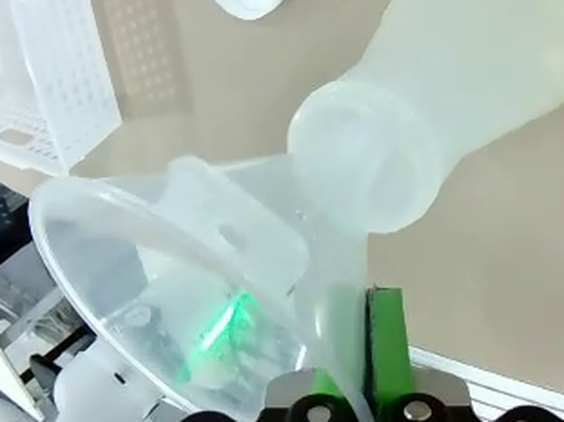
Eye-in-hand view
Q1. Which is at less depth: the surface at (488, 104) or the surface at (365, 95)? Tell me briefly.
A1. The surface at (365, 95), by the look of it.

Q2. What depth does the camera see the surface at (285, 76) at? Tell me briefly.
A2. That's 408 mm.

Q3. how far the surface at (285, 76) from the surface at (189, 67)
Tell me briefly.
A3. Somewhere around 84 mm.

